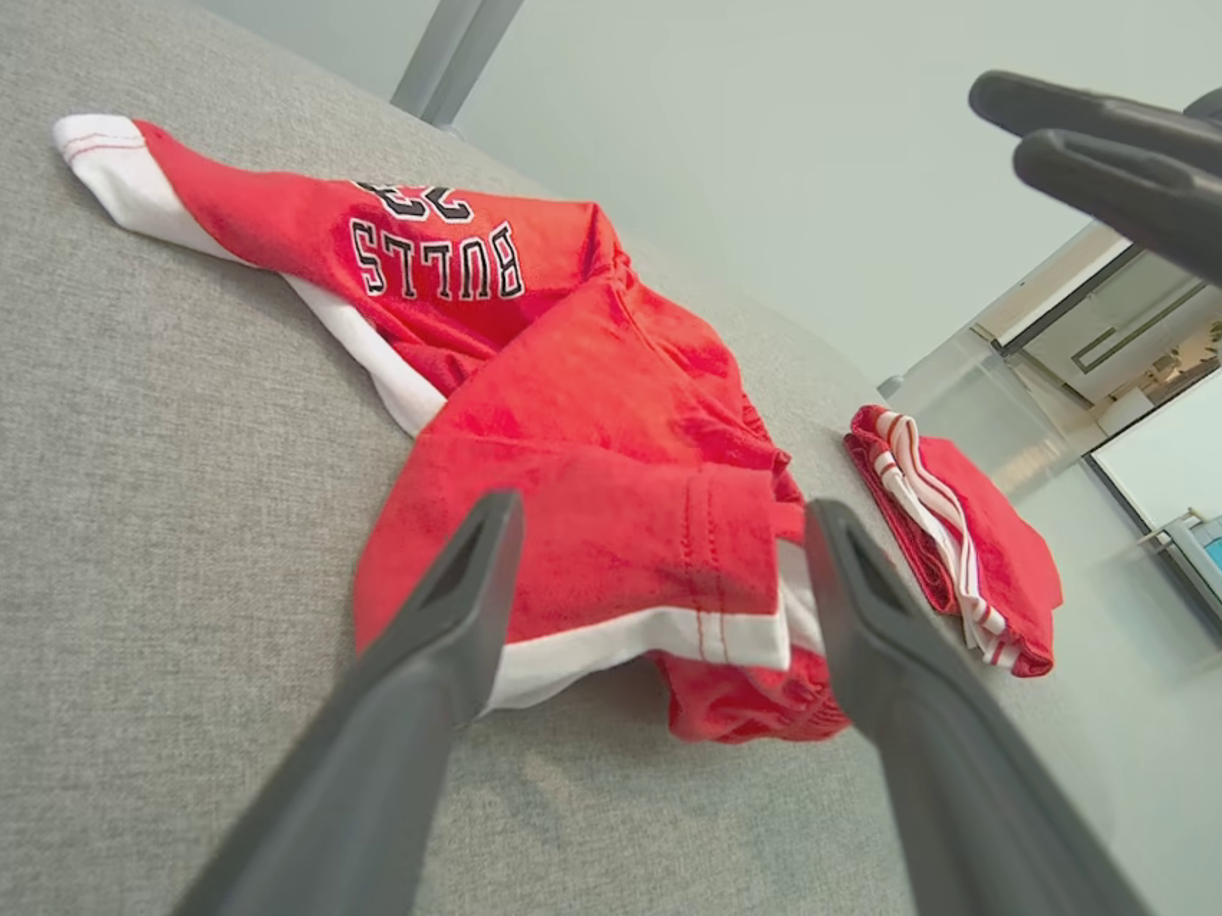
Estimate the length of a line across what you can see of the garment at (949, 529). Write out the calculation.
True size ≈ 17.7 cm
Edge pixels: (852, 421), (1051, 643)
Size in pixels = sqrt((1051 - 852)^2 + (643 - 421)^2) = 298 px
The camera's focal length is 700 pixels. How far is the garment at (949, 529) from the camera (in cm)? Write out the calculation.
Distance from the camera = focal length * true size / size in pixels = 700 * 17.7 / 298 = 41.6 cm
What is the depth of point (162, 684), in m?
0.143
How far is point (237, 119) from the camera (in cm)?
26.3
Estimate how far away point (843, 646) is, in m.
0.083
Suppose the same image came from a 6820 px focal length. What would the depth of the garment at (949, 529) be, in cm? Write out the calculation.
Distance from the camera = focal length * true size / size in pixels = 6820 * 17.7 / 298 = 405.1 cm
